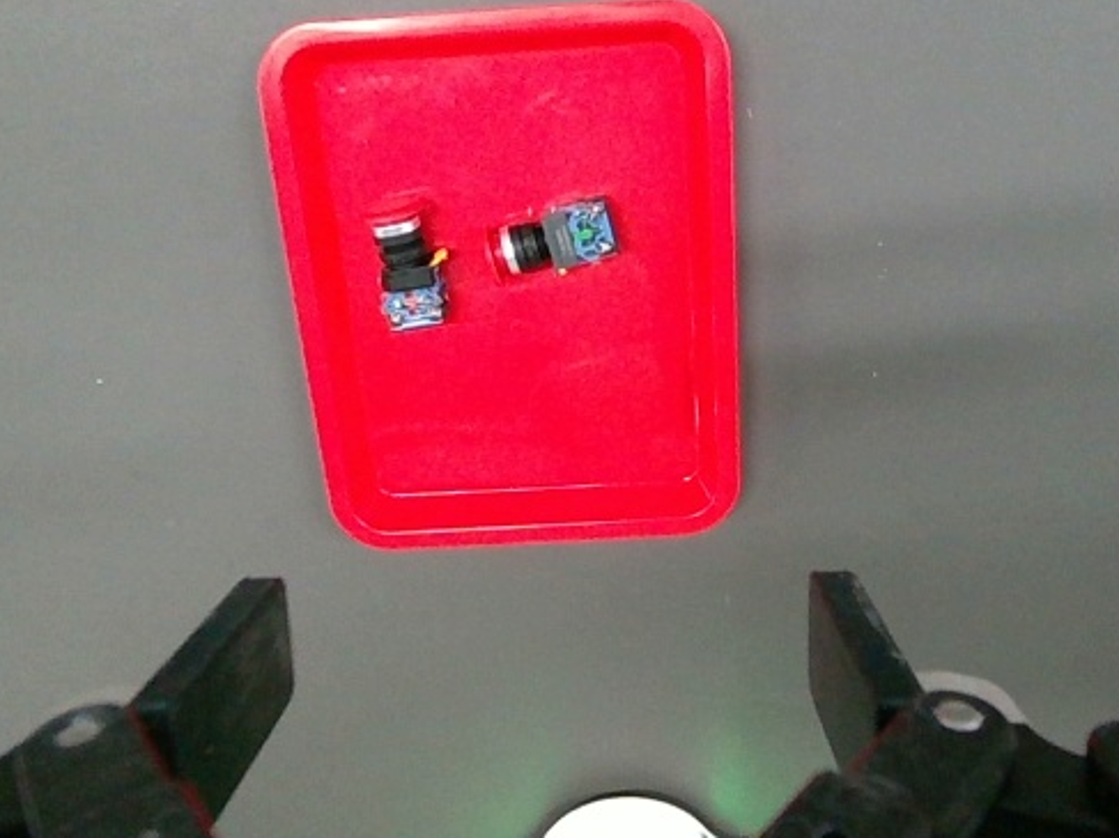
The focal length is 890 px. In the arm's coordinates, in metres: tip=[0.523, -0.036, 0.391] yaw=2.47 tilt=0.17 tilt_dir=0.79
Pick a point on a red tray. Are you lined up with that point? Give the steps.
Red tray: at (603, 127)
Spot straight below the gripper: (602, 242)
Gap right in the image ≈ 0.001 m
Gap up in the image ≈ 0.065 m
Image right, in the arm's axes = (cos(yaw), sin(yaw)) = (cos(2.47), sin(2.47)) = (-0.783, 0.622)
Image up, in the arm's axes = (-sin(yaw), cos(yaw)) = (-0.622, -0.783)
Move = gap right × image right + gap up × image up = 0.001 × (-0.783, 0.622) + 0.065 × (-0.622, -0.783) = (-0.041, -0.050) m
Target = tip + move = (0.523, -0.036) + (-0.041, -0.050) = (0.482, -0.086) m
Distance to move = √((-0.041)² + (-0.050)²) = 0.065 m
Lined up (within 0.02 m)? 0.065 ≥ 0.02, so no
